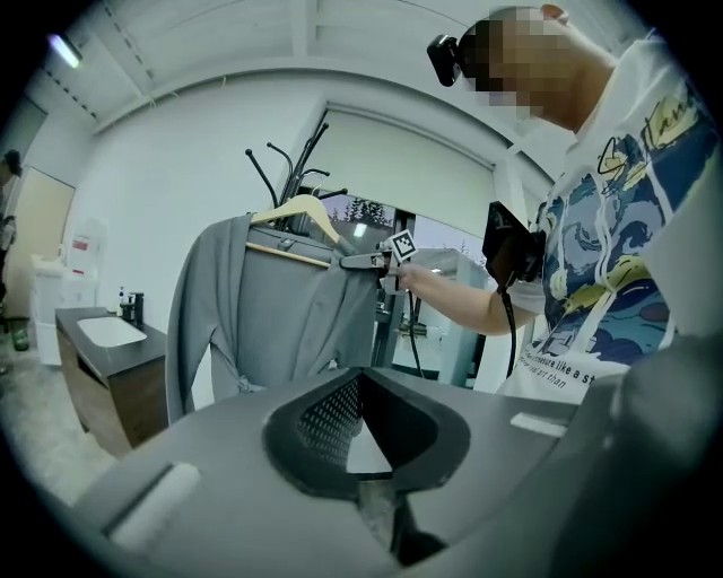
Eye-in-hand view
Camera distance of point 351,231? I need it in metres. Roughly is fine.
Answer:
1.07
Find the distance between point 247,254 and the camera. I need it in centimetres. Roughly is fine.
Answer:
38
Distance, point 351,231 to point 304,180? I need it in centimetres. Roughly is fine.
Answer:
45
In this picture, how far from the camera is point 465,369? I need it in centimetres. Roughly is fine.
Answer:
136
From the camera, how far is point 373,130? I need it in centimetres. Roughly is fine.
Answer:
96
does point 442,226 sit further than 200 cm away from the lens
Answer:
no
